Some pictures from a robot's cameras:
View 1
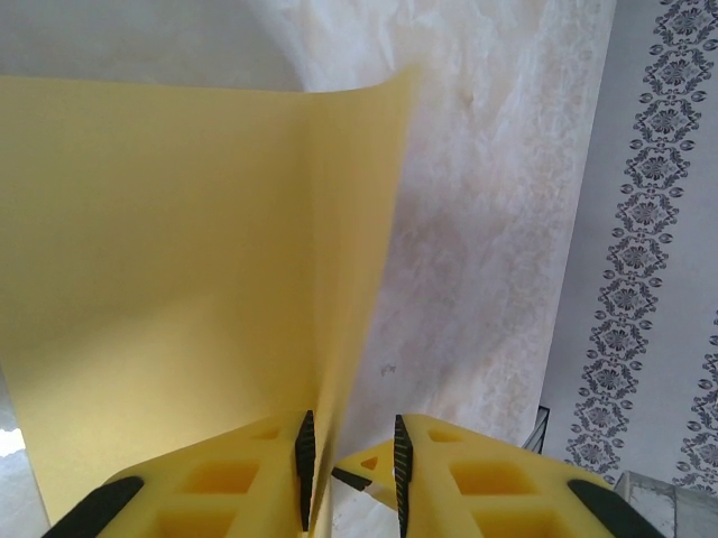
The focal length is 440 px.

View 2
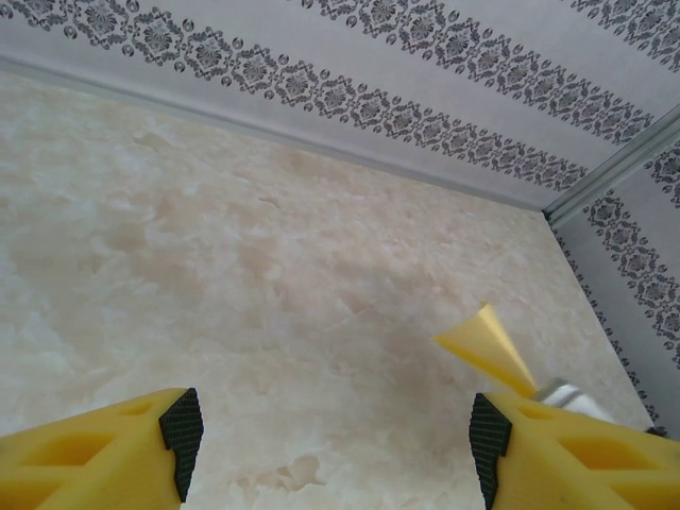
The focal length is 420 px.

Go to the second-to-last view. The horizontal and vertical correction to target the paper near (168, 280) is fifty millimetres to the left and nineteen millimetres up.
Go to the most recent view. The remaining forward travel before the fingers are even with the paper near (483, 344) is two hundred twenty-one millimetres.
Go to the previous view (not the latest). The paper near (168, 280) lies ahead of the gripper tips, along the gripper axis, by thirty-five millimetres.
